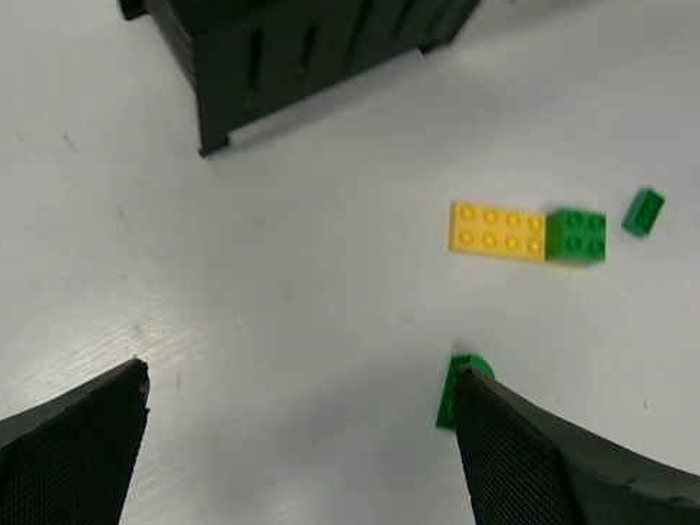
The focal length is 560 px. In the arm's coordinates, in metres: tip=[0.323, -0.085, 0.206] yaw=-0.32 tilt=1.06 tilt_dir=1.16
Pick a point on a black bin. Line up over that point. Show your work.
Black bin: pixel (263, 33)
Spot straight below the gripper: (262, 389)
Gap right in the image ≈ -0.010 m
Gap up in the image ≈ 0.155 m
Image right, in the arm's axes = (cos(yaw), sin(yaw)) = (cos(-0.32), sin(-0.32)) = (0.949, -0.315)
Image up, in the arm's axes = (-sin(yaw), cos(yaw)) = (0.315, 0.949)
Move = gap right × image right + gap up × image up = -0.010 × (0.949, -0.315) + 0.155 × (0.315, 0.949) = (0.039, 0.150) m
New position = tip + move = (0.323, -0.085) + (0.039, 0.150) = (0.362, 0.065) m
Distance to move = √(0.039² + 0.150²) = 0.155 m
Lined up to begin with (within 0.02 m)? 0.155 ≥ 0.02, so no
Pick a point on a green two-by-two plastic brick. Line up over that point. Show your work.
Green two-by-two plastic brick: pixel (640, 220)
Spot straight below the gripper: (262, 389)
Gap right in the image ≈ 0.257 m
Gap up in the image ≈ 0.121 m
Image right, in the arm's axes = (cos(yaw), sin(yaw)) = (cos(-0.32), sin(-0.32)) = (0.949, -0.315)
Image up, in the arm's axes = (-sin(yaw), cos(yaw)) = (0.315, 0.949)
Move = gap right × image right + gap up × image up = 0.257 × (0.949, -0.315) + 0.121 × (0.315, 0.949) = (0.282, 0.034) m
New position = tip + move = (0.323, -0.085) + (0.282, 0.034) = (0.605, -0.051) m
Distance to move = √(0.282² + 0.034²) = 0.284 m
Lined up to begin with (within 0.02 m)? 0.284 ≥ 0.02, so no
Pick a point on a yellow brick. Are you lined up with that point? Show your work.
Yellow brick: pixel (484, 230)
Spot straight below the gripper: (262, 389)
Gap right in the image ≈ 0.141 m
Gap up in the image ≈ 0.106 m
Image right, in the arm's axes = (cos(yaw), sin(yaw)) = (cos(-0.32), sin(-0.32)) = (0.949, -0.315)
Image up, in the arm's axes = (-sin(yaw), cos(yaw)) = (0.315, 0.949)
Move = gap right × image right + gap up × image up = 0.141 × (0.949, -0.315) + 0.106 × (0.315, 0.949) = (0.167, 0.056) m
New position = tip + move = (0.323, -0.085) + (0.167, 0.056) = (0.490, -0.029) m
Distance to move = √(0.167² + 0.056²) = 0.176 m
Lined up (within 0.02 m)? 0.176 ≥ 0.02, so no
